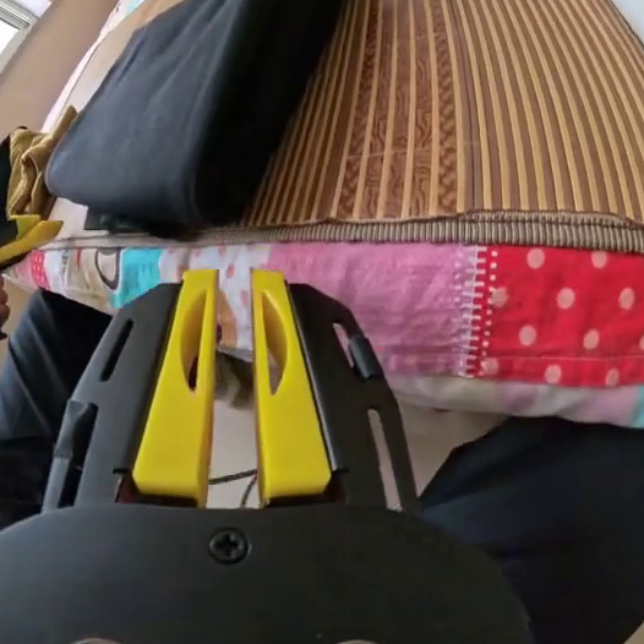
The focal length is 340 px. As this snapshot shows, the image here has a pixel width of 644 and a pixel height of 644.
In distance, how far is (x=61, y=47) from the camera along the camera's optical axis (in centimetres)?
96.1

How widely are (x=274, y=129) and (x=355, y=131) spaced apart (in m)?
0.049

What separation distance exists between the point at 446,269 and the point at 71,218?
454 mm

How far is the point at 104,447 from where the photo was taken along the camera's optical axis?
0.192 ft

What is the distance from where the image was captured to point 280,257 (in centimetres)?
17.7

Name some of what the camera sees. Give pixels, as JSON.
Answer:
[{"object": "black pants", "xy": [203, 72]}, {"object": "patchwork quilt", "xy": [569, 300]}]

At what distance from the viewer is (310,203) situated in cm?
17.3

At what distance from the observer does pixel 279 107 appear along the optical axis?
0.174 metres

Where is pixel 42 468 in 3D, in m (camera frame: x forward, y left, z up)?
(0.291, 0.307, -0.184)

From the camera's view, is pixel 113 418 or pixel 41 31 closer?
pixel 113 418

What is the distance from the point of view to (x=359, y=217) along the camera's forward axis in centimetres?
15.6

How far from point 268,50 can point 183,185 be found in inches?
3.70

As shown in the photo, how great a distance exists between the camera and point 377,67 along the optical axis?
0.169 meters

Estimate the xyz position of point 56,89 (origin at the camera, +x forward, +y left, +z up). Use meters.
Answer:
(1.021, 1.166, 1.078)

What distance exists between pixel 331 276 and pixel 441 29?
16.0 centimetres

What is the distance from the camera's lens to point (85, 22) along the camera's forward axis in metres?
0.994

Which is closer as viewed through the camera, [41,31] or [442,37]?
[442,37]
